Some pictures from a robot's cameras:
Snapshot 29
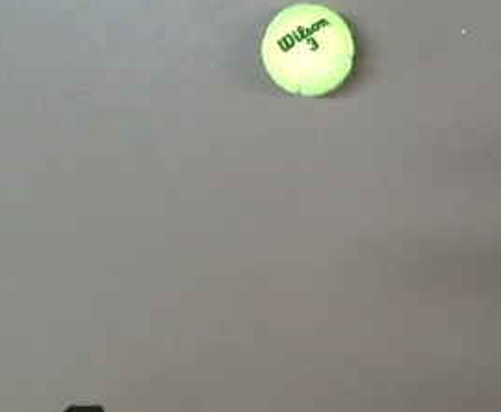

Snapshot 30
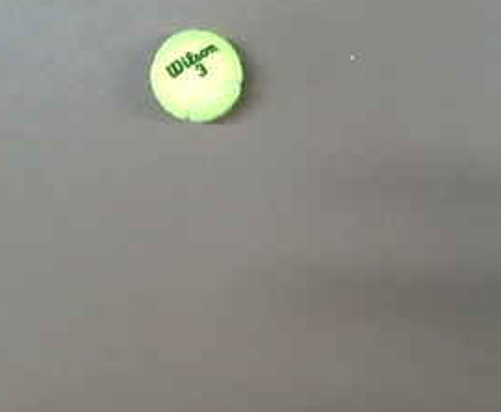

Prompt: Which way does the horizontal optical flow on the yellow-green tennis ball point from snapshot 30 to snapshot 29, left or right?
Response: right

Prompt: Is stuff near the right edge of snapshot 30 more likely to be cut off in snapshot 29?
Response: yes

